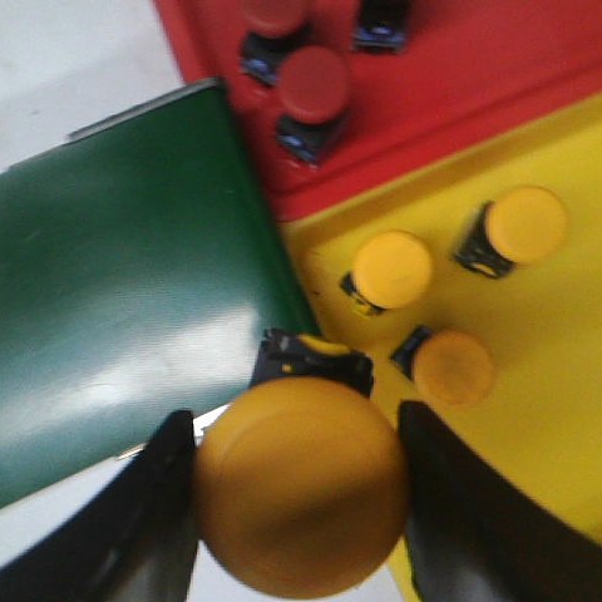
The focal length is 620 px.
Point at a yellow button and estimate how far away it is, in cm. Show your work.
Position in the image: (300, 470)
Opposite edges: (194, 493), (407, 481)
Apparent span = √((407 - 194)² + (493 - 481)²) = 213 px
Actual span ≈ 3.4 cm
Depth = focal length · actual span / apparent span = 620 · 3.4 / 213 = 9.9 cm
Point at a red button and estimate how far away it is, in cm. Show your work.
Position in the image: (314, 84)
Opposite edges: (314, 47), (314, 123)
Apparent span = 123 - 47 = 76 px
Actual span ≈ 3.7 cm
Depth = focal length · actual span / apparent span = 620 · 3.7 / 76 = 30.2 cm
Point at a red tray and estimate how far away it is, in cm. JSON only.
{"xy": [484, 68], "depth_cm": 37.5}
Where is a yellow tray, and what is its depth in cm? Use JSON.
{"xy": [587, 420], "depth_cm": 35.8}
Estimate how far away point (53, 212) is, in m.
0.301
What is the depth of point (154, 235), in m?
0.301
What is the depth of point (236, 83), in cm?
37.3
